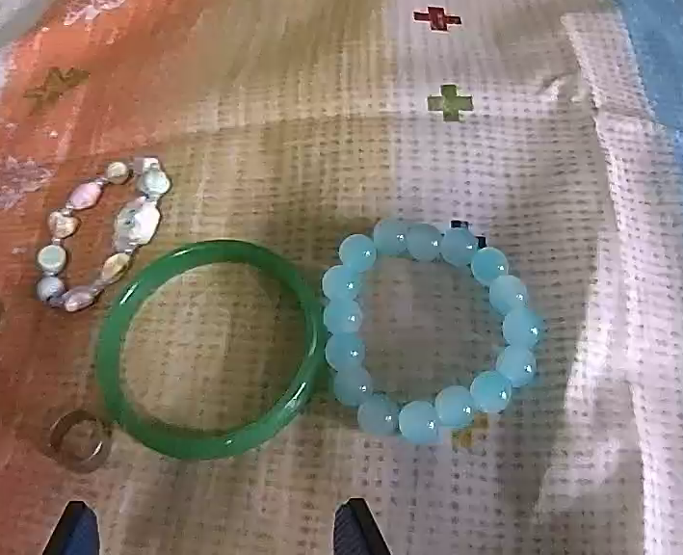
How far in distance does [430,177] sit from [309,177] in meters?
0.042

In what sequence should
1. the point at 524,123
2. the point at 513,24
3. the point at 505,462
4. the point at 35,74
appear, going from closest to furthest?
the point at 505,462
the point at 524,123
the point at 513,24
the point at 35,74

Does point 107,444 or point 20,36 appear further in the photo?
point 20,36

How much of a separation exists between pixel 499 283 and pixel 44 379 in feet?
0.503

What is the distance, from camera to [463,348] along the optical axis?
17.0 cm

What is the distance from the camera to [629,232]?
18.1cm

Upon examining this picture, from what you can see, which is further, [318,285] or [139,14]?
[139,14]

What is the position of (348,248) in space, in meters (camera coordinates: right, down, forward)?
(0.002, -0.009, 0.189)

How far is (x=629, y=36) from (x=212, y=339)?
0.220 metres

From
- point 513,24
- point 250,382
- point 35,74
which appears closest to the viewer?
point 250,382

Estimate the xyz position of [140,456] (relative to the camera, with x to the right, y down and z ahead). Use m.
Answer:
(-0.060, 0.054, 0.166)

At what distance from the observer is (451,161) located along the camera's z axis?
0.203 metres

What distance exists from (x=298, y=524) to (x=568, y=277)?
0.359 ft

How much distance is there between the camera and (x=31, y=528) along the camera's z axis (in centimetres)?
15.5

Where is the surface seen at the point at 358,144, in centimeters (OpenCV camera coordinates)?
(0.7, -4.9, 21.3)

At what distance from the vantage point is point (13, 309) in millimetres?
203

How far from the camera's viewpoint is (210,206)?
0.691ft

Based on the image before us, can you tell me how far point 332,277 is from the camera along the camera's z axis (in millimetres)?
185

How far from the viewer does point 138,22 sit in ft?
0.946

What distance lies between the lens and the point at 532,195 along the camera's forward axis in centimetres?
19.3

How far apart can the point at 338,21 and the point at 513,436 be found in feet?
0.633

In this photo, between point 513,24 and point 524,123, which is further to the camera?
point 513,24
